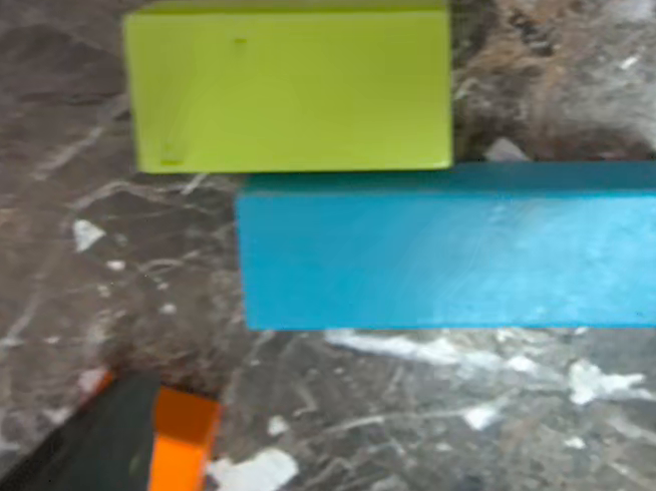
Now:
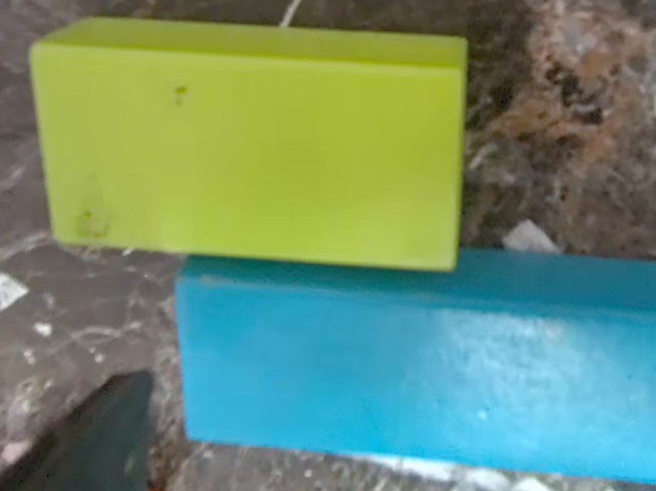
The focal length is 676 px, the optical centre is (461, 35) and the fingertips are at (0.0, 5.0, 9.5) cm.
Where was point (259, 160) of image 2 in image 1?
[300, 93]
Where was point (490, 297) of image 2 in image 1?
[479, 188]
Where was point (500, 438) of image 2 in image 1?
[493, 305]
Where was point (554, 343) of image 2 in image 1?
[529, 220]
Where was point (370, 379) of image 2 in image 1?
[390, 263]
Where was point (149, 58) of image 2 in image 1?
[215, 19]
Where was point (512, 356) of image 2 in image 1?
[497, 234]
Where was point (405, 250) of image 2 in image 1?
[413, 154]
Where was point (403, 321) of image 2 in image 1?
[413, 213]
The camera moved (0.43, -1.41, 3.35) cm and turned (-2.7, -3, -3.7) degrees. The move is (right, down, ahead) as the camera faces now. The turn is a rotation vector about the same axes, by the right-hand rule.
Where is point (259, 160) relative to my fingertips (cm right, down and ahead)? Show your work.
In image 1: (300, 93)
Lens distortion: small
Corrected for the turn = (300, 93) rotated by (2.7, 3, 3.7) degrees = (335, 51)
Disparity in y = 51 - 160 = -109 px
Pixels from centre = 51 - 35 = 16 px
Depth = (focal length * move down - pixels from centre * move ahead) / disparity = (676 * (-1.41) - 16 * 3.35) / (-109) = (-953.16 - 53.6) / (-109) = -1006.76 / (-109) = 9.2 cm
Right of the camera = (x - centre x) * depth / focal length = (259 - 461) * 9.2 / 676 = -2.7 cm
Down from the camera = (y - centre y) * depth / focal length = (160 - 35) * 9.2 / 676 = 1.7 cm
Offset = (right, down, depth) - fingertips = (-2.7, 1.7, 9.2) - (0.0, 5.0, 9.5) = (-2.7, -3.3, -0.3) cm
Between the fingers? no
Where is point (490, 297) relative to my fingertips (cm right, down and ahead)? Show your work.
In image 1: (479, 188)
Lens distortion: small
Corrected for the turn = (479, 188) rotated by (2.7, 3, 3.7) degrees = (505, 157)
Disparity in y = 157 - 297 = -140 px
Pixels from centre = 157 - 35 = 122 px
Depth = (focal length * move down - pixels from centre * move ahead) / disparity = (676 * (-1.41) - 122 * 3.35) / (-140) = (-953.16 - 408.7) / (-140) = -1361.86 / (-140) = 9.7 cm
Right of the camera ~ 0.4 cm
Down from the camera ~ 3.5 cm
Offset = (right, down, depth) - fingertips = (0.4, 3.5, 9.7) - (0.0, 5.0, 9.5) = (0.4, -1.5, 0.2) cm
Between the fingers? maybe
